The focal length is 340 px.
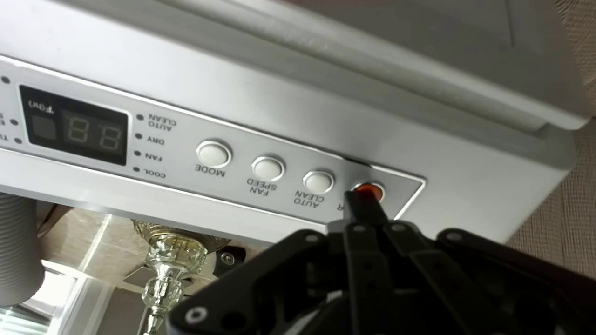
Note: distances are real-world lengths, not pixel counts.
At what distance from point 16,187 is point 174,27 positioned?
118 mm

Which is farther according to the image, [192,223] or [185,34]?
[192,223]

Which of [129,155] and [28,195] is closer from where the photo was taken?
[129,155]

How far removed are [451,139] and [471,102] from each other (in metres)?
0.021

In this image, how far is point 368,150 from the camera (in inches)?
6.11

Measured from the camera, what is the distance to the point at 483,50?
156mm

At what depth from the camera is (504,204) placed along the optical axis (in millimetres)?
181

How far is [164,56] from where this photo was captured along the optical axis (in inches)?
4.98

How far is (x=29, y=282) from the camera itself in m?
0.838

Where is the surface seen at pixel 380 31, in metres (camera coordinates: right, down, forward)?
(0.032, -0.055, 0.137)

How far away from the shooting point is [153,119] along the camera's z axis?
0.467ft

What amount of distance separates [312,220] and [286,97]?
0.243 feet

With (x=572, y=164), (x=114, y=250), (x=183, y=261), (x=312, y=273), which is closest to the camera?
(x=312, y=273)

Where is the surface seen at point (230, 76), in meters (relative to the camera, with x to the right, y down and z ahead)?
(-0.027, -0.036, 0.132)

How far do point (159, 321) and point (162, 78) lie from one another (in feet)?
1.864

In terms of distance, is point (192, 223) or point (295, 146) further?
point (192, 223)

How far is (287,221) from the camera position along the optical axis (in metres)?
0.185

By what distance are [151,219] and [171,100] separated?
0.081m

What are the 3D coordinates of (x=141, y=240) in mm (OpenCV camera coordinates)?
(-372, 166, 800)

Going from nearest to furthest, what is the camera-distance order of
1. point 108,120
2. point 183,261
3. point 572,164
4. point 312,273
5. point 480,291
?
point 480,291
point 312,273
point 108,120
point 572,164
point 183,261

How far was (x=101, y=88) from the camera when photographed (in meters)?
0.134

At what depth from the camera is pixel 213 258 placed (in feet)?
2.779

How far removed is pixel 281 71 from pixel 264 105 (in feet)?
0.052
